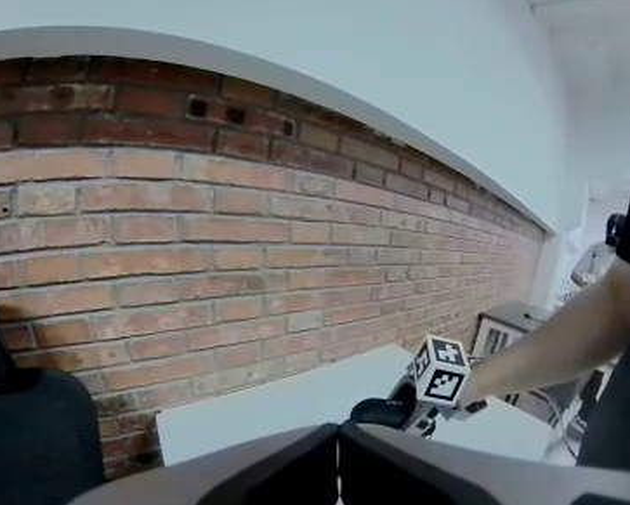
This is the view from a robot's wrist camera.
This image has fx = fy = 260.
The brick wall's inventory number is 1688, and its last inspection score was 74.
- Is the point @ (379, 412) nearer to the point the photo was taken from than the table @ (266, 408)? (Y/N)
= Y.
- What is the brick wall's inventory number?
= 1688
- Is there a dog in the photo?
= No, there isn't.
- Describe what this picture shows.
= A wide-angle view of a room with a brick wall, a white tabletop, a dark chair at the left, and a person's arm reaching in from the right beside a cube with black-and-white markers.
